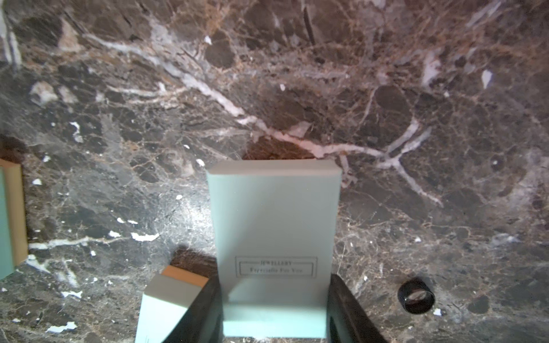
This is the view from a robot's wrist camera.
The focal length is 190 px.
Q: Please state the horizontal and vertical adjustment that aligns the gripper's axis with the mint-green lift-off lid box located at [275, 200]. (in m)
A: right by 0.001 / up by 0.046
